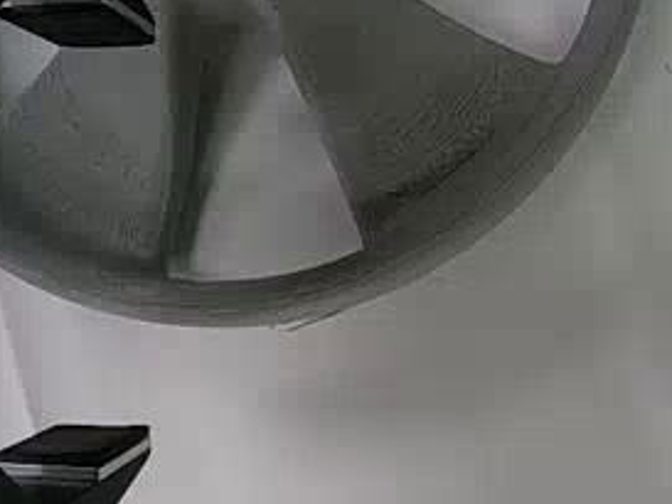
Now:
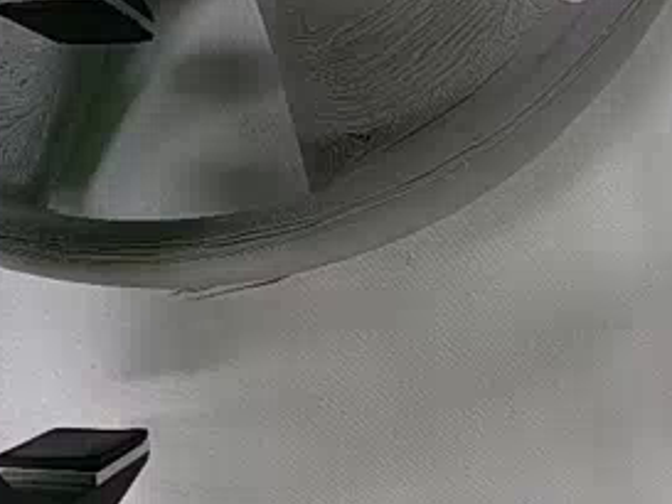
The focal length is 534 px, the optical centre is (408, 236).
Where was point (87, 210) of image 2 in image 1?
[196, 274]
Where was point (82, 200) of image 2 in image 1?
[192, 267]
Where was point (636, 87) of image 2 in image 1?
[611, 120]
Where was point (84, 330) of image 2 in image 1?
[208, 363]
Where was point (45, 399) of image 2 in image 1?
[187, 416]
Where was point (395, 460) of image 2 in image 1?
[451, 437]
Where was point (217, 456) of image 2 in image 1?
[318, 446]
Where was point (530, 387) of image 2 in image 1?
[550, 371]
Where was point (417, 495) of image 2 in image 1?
[471, 462]
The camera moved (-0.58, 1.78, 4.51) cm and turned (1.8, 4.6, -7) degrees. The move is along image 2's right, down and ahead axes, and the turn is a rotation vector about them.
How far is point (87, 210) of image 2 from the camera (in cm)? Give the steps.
In image 1: (196, 274)
Lens distortion: small
Without the rotation = (196, 274) rotated by (-1.8, -4.6, 7) degrees = (140, 263)
Parallax in x = 140 - 87 = 53 px
Pixels from centre = 140 - 408 = -268 px
Depth = (focal length · move right - pixels from centre · move ahead) / parallax = (534 · (-0.58) - (-268) · 4.51) / 53 = (-309.72 - (-1208.68)) / 53 = 898.96 / 53 = 17.0 cm
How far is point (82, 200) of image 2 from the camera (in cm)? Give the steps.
In image 1: (192, 267)
Lens distortion: small
Without the rotation = (192, 267) rotated by (-1.8, -4.6, 7) degrees = (137, 255)
Parallax in x = 137 - 82 = 55 px
Pixels from centre = 137 - 408 = -271 px
Depth = (focal length · move right - pixels from centre · move ahead) / parallax = (534 · (-0.58) - (-271) · 4.51) / 55 = (-309.72 - (-1222.21)) / 55 = 912.49 / 55 = 16.6 cm
